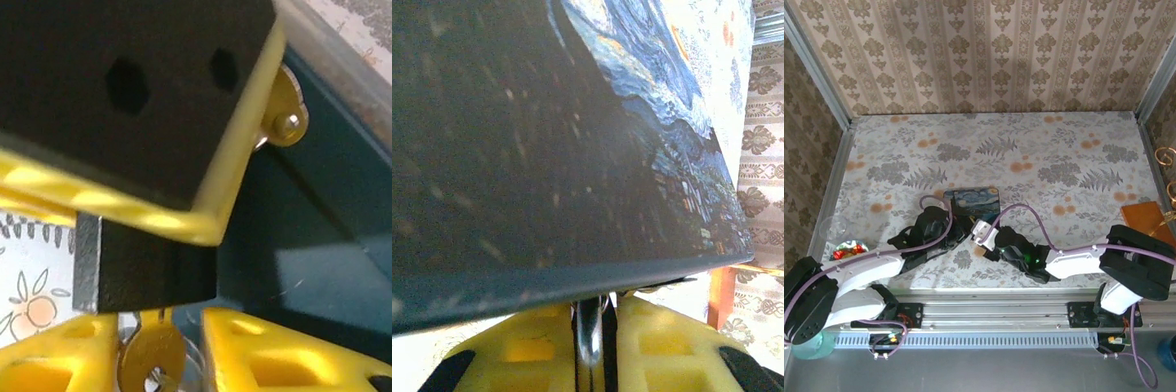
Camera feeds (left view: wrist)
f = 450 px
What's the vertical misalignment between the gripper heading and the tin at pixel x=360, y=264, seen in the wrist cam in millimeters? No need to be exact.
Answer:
up: 18 mm
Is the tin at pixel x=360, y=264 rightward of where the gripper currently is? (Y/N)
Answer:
Y
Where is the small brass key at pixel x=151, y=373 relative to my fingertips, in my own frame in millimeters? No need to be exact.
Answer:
left: 2 mm, then down: 1 mm, then back: 9 mm
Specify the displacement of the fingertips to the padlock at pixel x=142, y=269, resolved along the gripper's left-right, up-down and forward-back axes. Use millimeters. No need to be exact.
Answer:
left: 4 mm, then up: 22 mm, then back: 8 mm
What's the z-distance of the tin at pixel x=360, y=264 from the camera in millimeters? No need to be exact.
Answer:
85 mm
